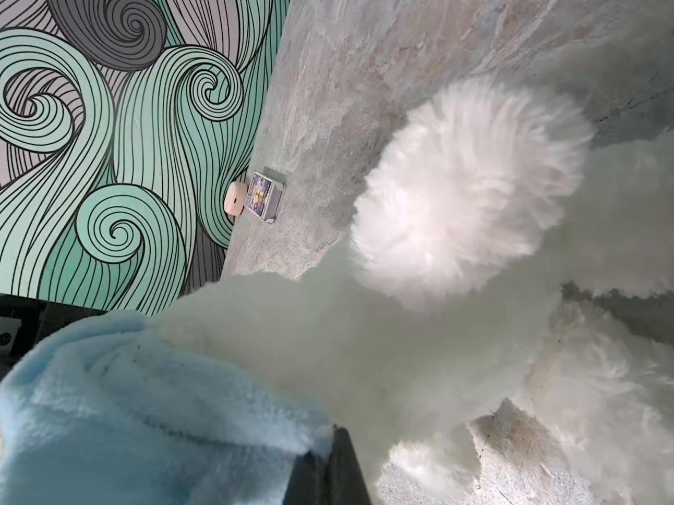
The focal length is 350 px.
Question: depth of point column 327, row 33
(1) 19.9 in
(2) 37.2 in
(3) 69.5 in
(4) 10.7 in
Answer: 1

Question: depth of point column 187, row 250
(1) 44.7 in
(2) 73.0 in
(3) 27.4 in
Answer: 3

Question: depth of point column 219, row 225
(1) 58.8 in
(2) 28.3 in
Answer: 2

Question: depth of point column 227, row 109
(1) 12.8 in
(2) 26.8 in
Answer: 2

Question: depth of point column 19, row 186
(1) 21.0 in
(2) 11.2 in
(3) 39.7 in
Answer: 1

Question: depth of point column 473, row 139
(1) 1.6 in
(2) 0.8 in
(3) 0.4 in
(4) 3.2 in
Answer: 4

